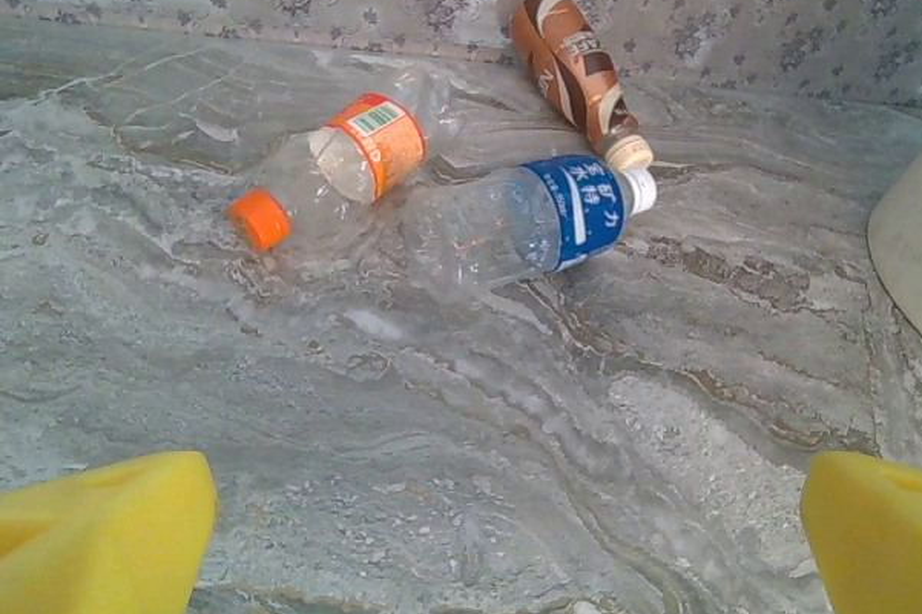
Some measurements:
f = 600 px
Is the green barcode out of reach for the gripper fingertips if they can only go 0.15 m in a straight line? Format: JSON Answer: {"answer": true}
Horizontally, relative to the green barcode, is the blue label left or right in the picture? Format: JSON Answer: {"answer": "right"}
